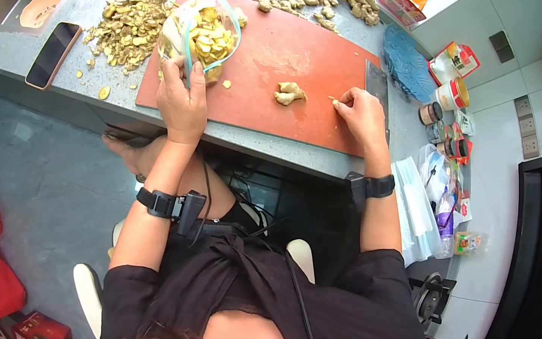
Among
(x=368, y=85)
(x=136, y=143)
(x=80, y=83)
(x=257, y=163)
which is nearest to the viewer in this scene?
(x=80, y=83)

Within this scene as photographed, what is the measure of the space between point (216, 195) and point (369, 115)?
1.219 ft

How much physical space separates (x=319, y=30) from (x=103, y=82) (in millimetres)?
479

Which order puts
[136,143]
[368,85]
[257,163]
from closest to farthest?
1. [368,85]
2. [136,143]
3. [257,163]

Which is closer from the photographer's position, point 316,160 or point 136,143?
point 316,160

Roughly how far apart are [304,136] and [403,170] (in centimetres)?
30.4

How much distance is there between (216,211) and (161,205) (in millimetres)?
222

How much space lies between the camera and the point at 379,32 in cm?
59.4

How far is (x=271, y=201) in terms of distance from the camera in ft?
3.92

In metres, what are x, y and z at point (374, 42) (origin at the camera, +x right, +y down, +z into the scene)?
(0.321, -0.367, 0.565)

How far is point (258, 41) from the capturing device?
403 millimetres

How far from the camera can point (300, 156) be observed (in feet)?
1.40

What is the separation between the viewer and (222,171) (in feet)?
3.64

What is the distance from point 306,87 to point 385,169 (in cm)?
21.7

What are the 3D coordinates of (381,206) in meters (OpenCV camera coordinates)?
(0.193, 0.066, 0.365)

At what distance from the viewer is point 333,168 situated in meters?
0.45

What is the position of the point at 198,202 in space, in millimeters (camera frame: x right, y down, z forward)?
(-107, 49, 329)

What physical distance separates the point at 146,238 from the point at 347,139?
40.9 centimetres

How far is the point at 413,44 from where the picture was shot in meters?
0.62

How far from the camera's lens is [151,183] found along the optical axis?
0.972 feet

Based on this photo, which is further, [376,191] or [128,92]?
[376,191]

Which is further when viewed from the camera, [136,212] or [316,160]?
[316,160]

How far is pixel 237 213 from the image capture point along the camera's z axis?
0.59 meters
